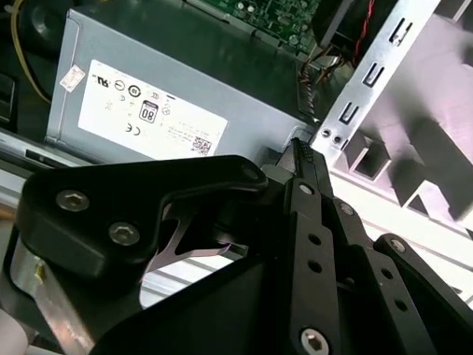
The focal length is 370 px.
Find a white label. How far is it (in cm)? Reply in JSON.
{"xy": [125, 110], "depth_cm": 20.5}
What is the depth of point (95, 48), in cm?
18.8
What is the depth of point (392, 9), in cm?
16.1
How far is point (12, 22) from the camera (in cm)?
26.6
